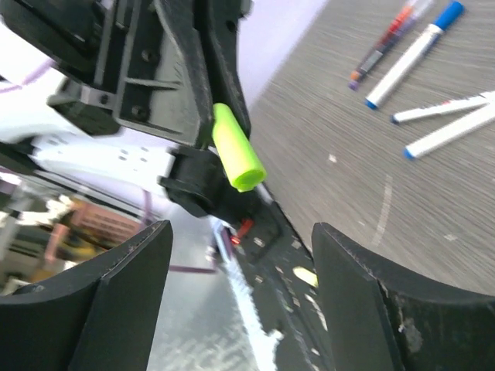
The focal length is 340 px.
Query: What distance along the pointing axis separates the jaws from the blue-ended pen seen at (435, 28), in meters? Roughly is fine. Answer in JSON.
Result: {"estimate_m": 0.30}
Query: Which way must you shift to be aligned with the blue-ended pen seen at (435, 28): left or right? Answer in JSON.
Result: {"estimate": "right"}
